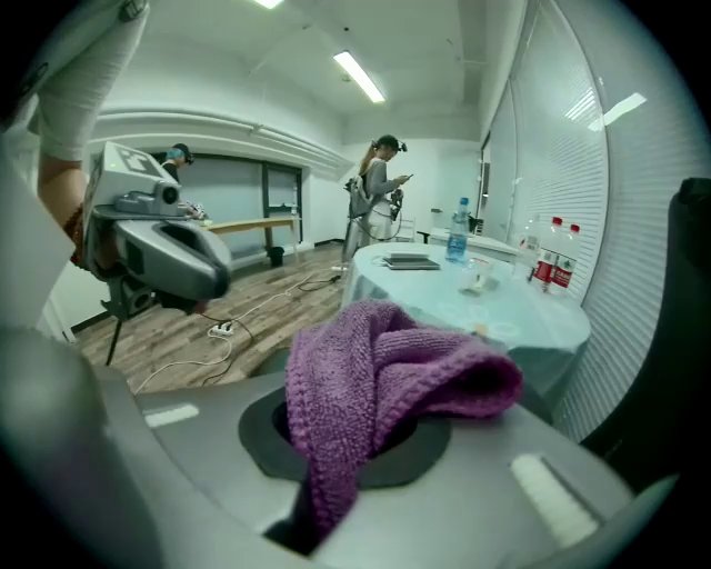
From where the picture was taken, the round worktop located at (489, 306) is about 28 cm away.
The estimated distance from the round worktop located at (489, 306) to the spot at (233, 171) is 367 cm.
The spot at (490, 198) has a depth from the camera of 182 cm.
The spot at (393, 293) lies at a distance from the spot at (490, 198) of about 267 cm.
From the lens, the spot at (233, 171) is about 233 cm away.
